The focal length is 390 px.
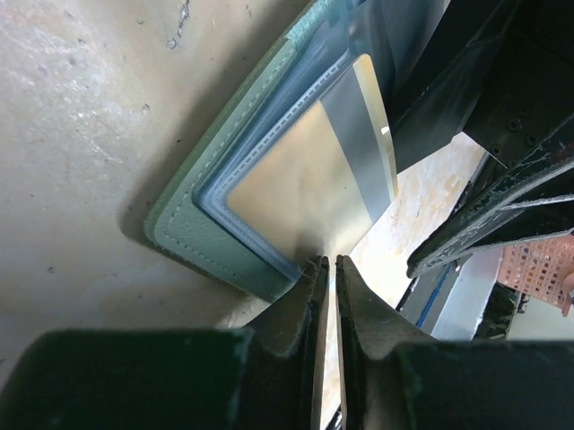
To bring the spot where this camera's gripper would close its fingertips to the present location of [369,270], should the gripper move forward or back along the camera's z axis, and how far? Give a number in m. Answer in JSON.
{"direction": "forward", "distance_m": 0.068}

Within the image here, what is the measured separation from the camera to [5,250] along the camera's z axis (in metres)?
0.072

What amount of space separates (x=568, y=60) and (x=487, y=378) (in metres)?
0.145

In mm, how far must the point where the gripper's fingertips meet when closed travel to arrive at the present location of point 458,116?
83

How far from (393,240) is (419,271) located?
0.360 ft

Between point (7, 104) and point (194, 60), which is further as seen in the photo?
point (194, 60)

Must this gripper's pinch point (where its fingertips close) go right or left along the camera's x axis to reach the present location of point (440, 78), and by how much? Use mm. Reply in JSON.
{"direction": "right", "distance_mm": 36}

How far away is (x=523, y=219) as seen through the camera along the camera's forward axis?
0.143 meters

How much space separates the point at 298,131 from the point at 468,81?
0.251ft

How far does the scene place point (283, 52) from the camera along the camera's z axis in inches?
3.91

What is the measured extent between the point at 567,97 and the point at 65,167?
0.159m

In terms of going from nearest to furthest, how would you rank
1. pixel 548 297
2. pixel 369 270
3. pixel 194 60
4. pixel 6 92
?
pixel 6 92, pixel 194 60, pixel 369 270, pixel 548 297

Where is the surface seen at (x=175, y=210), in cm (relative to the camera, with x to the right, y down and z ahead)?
(-2.6, -0.1, 9.4)

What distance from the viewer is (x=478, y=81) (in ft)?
0.470

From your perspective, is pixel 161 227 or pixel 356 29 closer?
pixel 161 227

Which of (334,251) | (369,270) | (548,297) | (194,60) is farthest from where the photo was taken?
(548,297)

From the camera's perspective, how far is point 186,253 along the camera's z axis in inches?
3.98

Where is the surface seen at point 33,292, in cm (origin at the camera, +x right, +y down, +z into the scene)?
(-4.7, 1.5, 7.8)

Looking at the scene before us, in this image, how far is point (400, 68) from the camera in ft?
0.484

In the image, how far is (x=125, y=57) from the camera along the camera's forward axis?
0.078m

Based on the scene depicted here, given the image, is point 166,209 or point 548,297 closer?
point 166,209

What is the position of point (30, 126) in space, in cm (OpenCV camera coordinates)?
(-4.3, -1.5, 7.0)

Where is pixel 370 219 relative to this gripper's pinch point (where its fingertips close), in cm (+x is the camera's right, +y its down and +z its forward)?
(1.9, -1.7, 1.2)

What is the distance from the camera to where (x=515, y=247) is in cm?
84.3

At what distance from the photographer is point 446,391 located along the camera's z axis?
3.0 centimetres

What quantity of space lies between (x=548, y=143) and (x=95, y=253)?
12.2 cm

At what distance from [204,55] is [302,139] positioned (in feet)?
0.112
